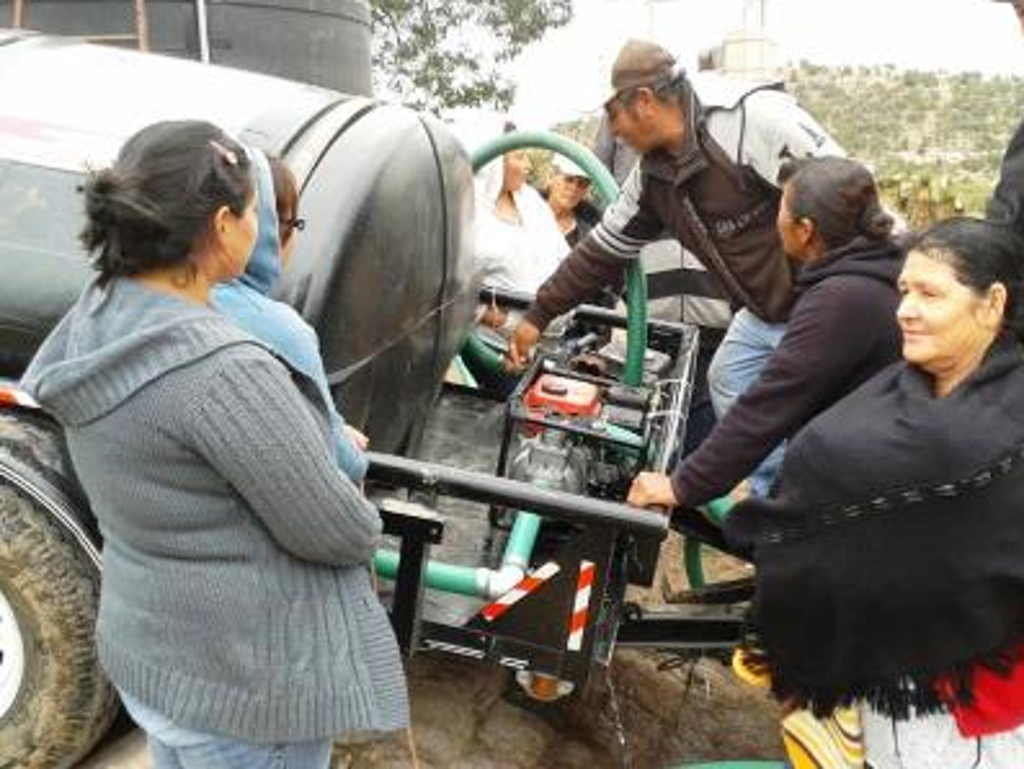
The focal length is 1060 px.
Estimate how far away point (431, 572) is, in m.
2.529
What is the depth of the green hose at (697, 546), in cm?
382.9
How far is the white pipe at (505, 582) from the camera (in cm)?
249.2
